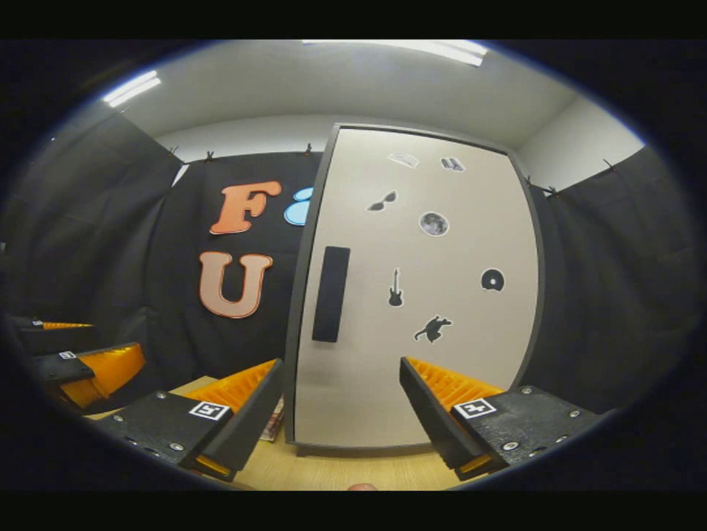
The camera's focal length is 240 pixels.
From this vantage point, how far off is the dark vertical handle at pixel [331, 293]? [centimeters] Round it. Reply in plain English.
Along the camera's viewing axis, the dark vertical handle at pixel [331, 293] is 30 centimeters out.
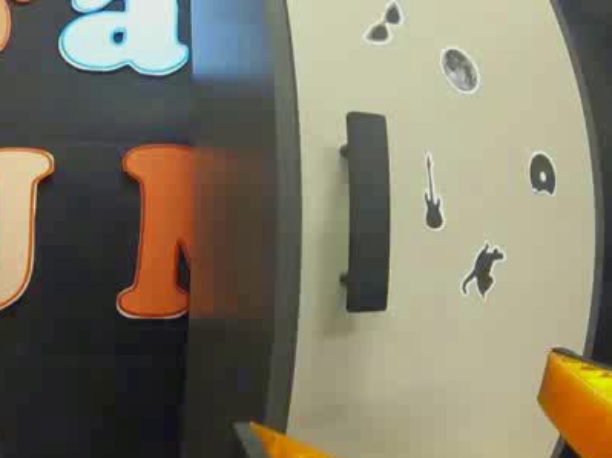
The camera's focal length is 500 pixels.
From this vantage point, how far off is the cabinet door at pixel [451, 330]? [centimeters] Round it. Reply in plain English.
Along the camera's viewing axis, the cabinet door at pixel [451, 330] is 40 centimeters out.
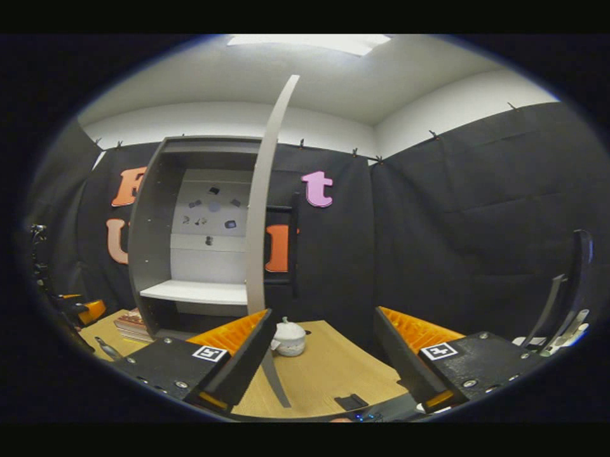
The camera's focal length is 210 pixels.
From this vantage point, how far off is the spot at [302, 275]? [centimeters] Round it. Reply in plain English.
Along the camera's viewing axis, the spot at [302, 275] is 109 centimeters out.
